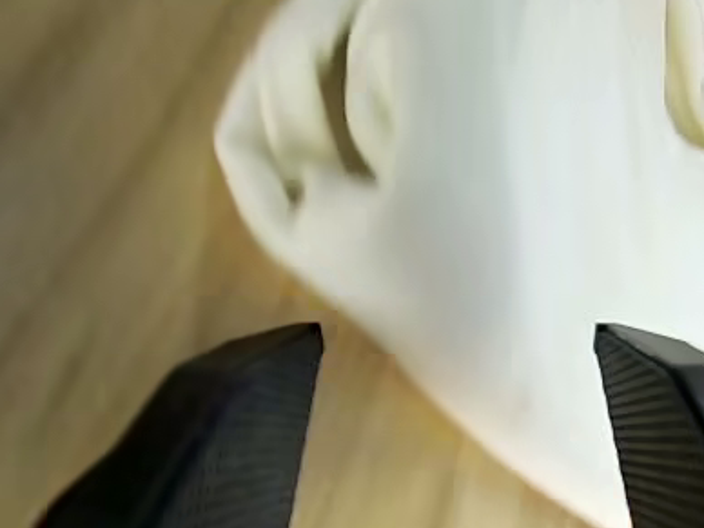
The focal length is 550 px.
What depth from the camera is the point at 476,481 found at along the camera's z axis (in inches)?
5.63

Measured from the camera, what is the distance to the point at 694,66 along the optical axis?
0.234 m

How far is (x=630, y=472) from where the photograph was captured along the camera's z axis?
80mm

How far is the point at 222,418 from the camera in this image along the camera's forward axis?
66mm

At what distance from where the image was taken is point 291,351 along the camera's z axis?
0.084 meters

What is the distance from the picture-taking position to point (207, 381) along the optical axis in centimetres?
7.1

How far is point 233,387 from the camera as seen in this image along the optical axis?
0.229 feet
